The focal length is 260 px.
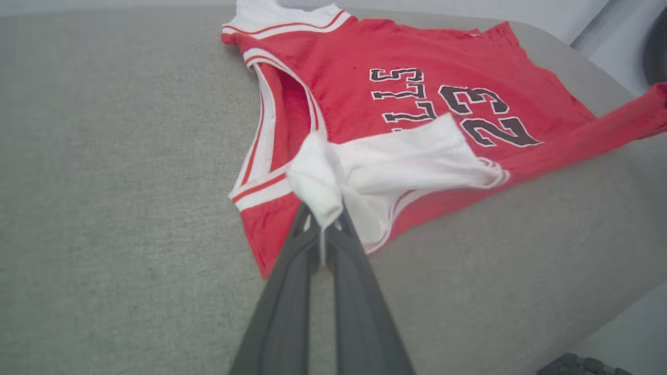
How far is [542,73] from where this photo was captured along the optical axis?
36.1 centimetres

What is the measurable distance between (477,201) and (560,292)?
0.094m

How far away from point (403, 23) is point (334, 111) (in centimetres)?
25.5

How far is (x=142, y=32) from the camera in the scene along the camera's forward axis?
11.11 inches

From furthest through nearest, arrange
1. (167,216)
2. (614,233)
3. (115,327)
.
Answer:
(614,233)
(167,216)
(115,327)

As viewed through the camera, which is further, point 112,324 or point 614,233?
point 614,233

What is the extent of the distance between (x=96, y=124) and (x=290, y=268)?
0.749 feet

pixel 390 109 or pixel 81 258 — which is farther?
pixel 390 109

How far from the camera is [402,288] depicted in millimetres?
172

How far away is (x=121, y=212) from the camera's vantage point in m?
0.162

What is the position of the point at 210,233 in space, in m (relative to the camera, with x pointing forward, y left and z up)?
(0.165, 0.080, -0.036)

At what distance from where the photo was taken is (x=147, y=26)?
11.44 inches

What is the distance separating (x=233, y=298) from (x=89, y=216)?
0.356ft

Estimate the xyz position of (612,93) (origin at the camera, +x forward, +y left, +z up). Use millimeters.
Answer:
(388, -454, 138)

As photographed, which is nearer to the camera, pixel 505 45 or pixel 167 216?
pixel 167 216

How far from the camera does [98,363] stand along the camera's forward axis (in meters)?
0.124

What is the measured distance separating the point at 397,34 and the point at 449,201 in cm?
25.3

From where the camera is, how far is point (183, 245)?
0.159 m

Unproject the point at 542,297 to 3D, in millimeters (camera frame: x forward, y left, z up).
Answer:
(189, -161, -92)

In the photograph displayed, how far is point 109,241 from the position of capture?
152 millimetres

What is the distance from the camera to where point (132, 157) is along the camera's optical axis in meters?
0.184

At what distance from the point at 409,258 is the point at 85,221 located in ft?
0.713

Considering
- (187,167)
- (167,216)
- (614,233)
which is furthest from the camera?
(614,233)
